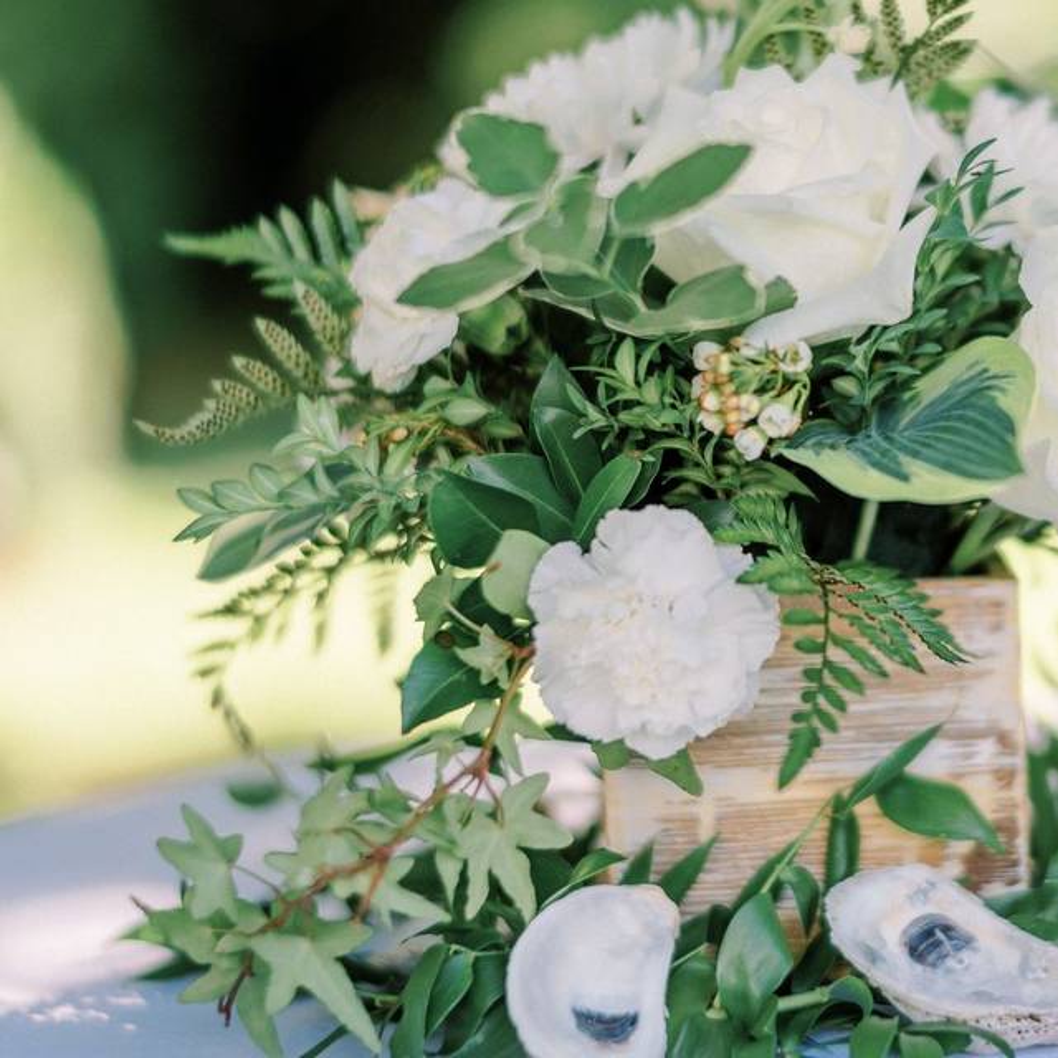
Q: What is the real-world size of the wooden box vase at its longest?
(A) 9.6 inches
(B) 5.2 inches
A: B
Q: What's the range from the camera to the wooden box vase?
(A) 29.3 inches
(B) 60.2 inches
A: A
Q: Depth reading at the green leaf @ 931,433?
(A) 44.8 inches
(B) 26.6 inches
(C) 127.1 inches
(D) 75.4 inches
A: B
